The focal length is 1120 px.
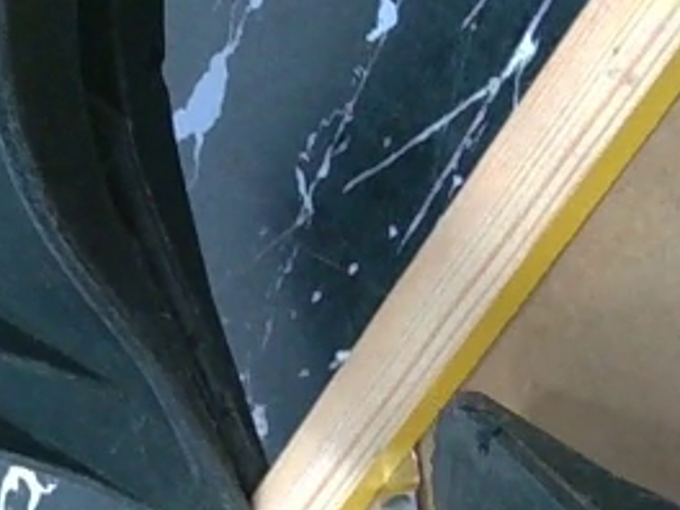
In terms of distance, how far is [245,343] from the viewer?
0.225 metres

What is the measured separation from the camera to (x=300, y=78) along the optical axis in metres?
0.216

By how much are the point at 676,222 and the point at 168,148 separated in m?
0.077

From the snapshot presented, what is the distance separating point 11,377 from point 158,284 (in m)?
0.032

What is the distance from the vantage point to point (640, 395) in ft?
0.510

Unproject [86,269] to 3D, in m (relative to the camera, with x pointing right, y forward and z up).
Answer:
(-0.036, 0.156, -0.002)

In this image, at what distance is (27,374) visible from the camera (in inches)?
7.04

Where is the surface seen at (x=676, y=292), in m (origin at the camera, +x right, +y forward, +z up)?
(0.043, 0.153, -0.005)

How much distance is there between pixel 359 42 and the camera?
0.206 meters

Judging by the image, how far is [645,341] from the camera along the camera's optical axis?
0.509 ft

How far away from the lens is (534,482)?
0.361ft

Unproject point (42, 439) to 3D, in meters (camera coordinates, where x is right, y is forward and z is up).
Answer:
(-0.052, 0.187, -0.032)

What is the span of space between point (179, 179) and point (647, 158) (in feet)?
0.234

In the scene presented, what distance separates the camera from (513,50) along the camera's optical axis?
0.184 meters

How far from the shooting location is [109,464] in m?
0.186

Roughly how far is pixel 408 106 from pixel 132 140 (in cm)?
5.5
